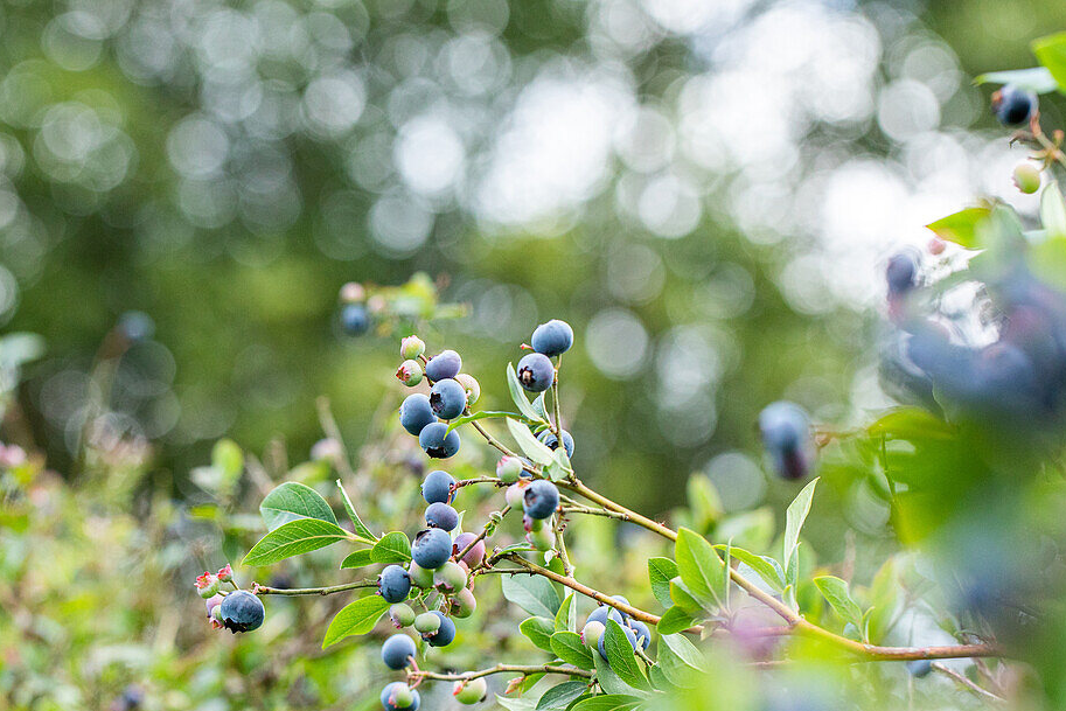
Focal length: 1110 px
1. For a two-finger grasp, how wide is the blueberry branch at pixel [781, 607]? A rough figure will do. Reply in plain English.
Best guess: 4 millimetres.
